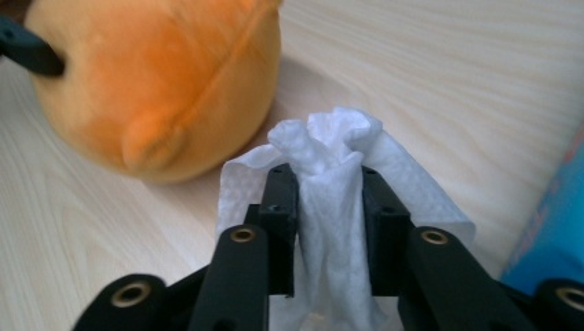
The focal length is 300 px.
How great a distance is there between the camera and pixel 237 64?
0.138 metres

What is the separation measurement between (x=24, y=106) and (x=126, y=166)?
8.33 inches

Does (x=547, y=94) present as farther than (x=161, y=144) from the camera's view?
Yes

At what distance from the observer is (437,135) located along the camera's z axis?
0.170 metres

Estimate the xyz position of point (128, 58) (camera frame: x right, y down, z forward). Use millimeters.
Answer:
(-70, -46, 129)

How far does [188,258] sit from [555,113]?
0.215 metres

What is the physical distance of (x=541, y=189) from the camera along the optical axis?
0.143 metres

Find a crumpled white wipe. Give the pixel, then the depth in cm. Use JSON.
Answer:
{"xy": [331, 135], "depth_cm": 10.0}

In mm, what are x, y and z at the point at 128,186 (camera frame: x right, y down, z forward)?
(-106, 14, 194)

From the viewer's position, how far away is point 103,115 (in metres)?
0.130

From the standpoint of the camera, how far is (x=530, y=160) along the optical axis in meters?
0.151

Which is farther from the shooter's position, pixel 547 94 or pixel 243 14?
pixel 547 94

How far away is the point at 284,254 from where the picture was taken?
0.238 ft

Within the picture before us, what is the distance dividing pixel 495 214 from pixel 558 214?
0.050 m

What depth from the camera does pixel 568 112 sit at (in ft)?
0.529

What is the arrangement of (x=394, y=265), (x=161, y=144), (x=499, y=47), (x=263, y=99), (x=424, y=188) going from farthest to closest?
(x=499, y=47)
(x=263, y=99)
(x=161, y=144)
(x=424, y=188)
(x=394, y=265)

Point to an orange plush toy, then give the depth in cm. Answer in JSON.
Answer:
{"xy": [150, 83], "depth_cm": 13.0}

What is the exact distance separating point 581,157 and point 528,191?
0.126ft

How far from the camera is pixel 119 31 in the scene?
128 millimetres
